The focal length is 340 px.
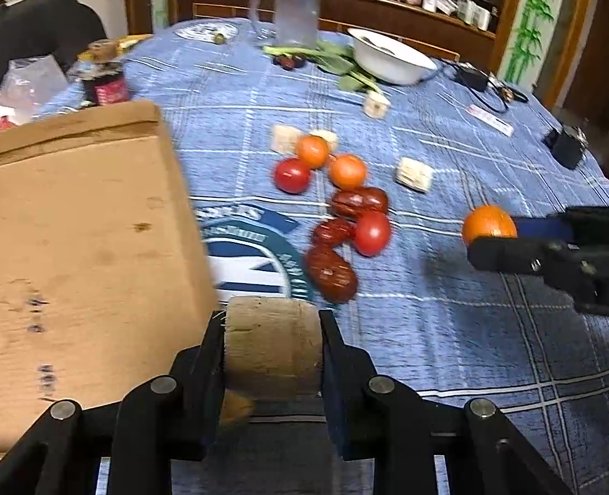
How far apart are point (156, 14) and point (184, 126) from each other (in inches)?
55.51

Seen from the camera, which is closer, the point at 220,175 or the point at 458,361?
the point at 458,361

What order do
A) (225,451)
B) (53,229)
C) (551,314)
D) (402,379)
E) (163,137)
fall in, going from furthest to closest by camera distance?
(163,137)
(551,314)
(53,229)
(402,379)
(225,451)

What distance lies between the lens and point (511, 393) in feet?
0.603

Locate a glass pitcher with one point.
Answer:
(297, 14)

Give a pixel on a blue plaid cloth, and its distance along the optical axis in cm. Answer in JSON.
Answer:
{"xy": [454, 340], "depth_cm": 20.8}

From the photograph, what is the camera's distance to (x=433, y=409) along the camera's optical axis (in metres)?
0.076

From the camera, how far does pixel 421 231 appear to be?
0.274 m

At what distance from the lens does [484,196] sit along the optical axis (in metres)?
0.320

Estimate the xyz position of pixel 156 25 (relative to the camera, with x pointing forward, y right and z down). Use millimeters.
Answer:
(1252, -682, -1056)

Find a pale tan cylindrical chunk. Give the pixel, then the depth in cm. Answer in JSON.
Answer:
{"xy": [273, 346], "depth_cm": 9.7}

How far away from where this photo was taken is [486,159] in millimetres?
382

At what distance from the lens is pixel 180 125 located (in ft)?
1.080

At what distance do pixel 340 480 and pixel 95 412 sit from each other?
0.127 metres

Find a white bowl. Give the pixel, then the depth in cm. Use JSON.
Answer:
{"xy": [390, 56], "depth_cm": 42.9}

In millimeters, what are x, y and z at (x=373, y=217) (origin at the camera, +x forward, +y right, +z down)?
(238, 49, -21)

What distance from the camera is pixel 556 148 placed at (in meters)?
0.437

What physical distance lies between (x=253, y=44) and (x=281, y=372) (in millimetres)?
616

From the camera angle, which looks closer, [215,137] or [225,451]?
[225,451]

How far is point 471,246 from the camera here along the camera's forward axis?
0.161m

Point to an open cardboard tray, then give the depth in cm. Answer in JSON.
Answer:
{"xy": [67, 230], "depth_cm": 20.9}

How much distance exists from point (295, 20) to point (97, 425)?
591mm
